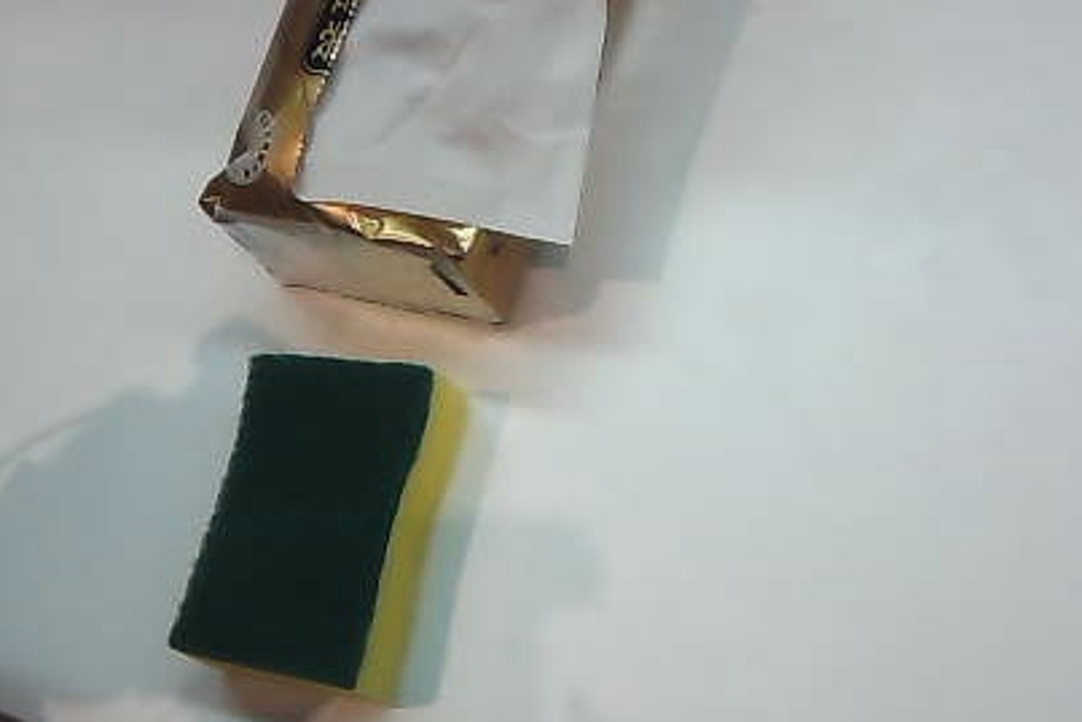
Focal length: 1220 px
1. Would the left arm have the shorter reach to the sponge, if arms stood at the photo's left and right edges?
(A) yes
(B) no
(A)
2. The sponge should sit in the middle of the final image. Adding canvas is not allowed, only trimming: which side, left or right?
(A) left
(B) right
(B)
